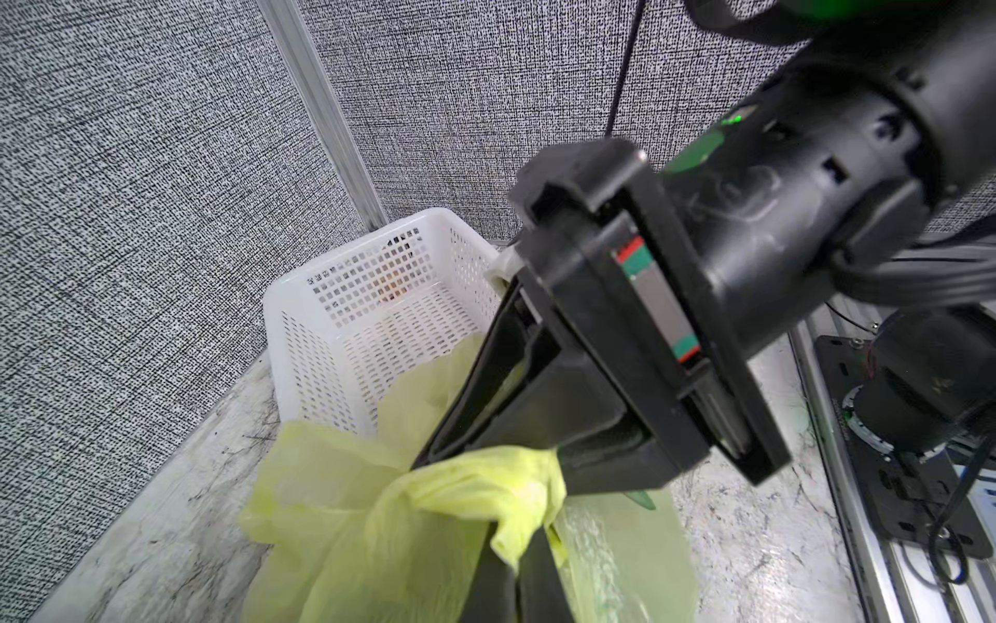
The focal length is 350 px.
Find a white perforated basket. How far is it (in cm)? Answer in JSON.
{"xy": [382, 303], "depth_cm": 52.0}
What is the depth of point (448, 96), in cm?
52.8
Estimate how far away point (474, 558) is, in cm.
9.3
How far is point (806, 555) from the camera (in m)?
0.28
